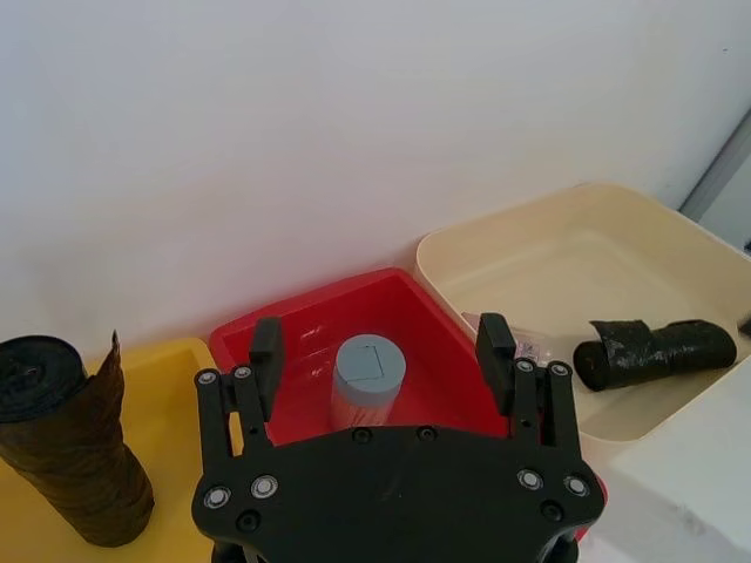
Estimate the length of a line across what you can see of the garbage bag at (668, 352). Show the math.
Actual span ≈ 16.3 cm
Endpoints: (573, 357), (736, 349)
Span in the image = √((736 - 573)² + (357 - 349)²) = 163 px
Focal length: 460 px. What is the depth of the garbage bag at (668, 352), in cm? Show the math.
Distance = focal length · actual span / span in the image = 460 · 16.3 / 163 = 46.0 cm
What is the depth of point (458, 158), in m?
0.424
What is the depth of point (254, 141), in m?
0.296
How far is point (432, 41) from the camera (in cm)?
32.5
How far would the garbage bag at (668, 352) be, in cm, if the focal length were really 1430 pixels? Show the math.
Distance = focal length · actual span / span in the image = 1430 · 16.3 / 163 = 143.0 cm
